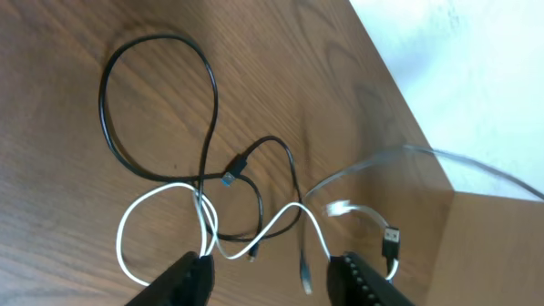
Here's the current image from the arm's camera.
Q1. Compared with the jaws, is the small plug seen at (236, 167) on the left or the right?
A1. Left.

Q2. How far in front of the end effector tip, along its axis, is the small plug seen at (236, 167)?
A2. Around 10.3 inches.

